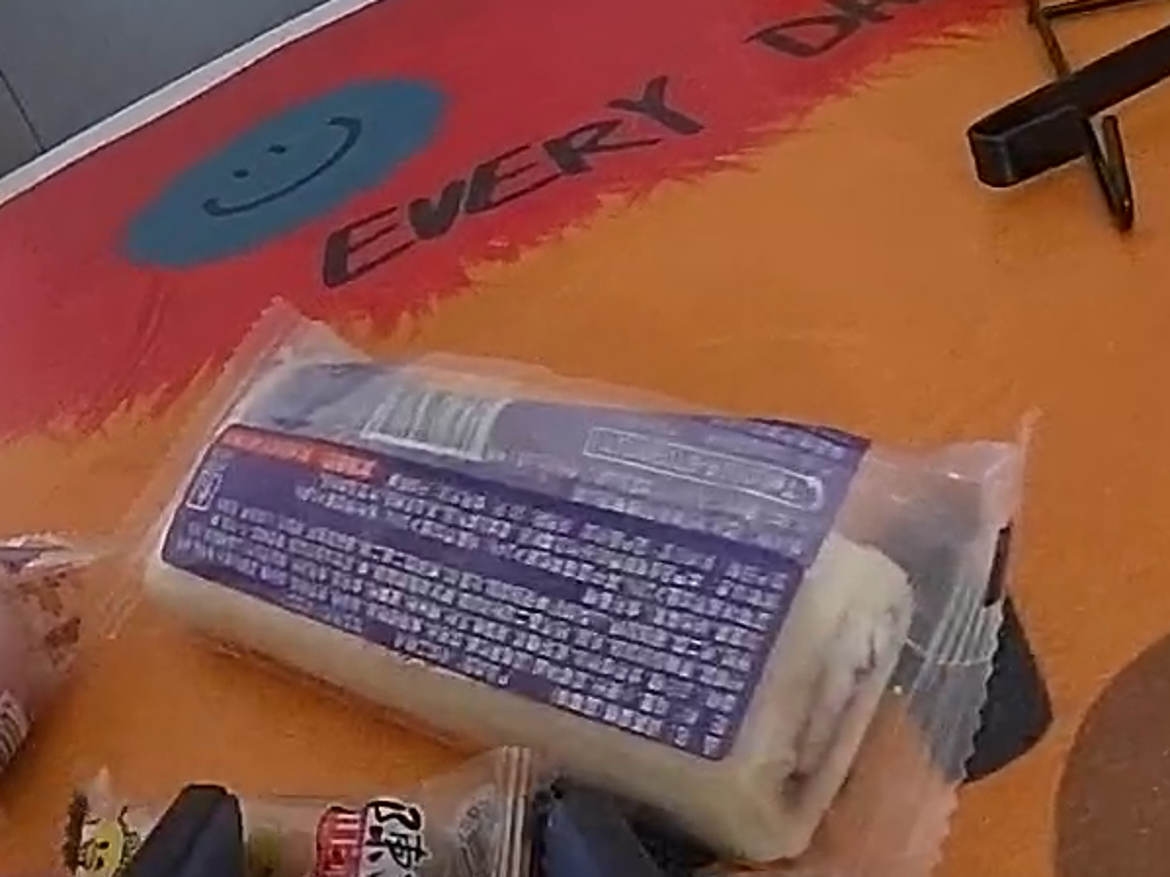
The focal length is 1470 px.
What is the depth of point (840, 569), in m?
0.16
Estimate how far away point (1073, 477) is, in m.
0.19
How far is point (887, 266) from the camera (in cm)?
24.3
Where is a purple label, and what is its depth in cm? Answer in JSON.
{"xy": [602, 565], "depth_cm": 17.1}
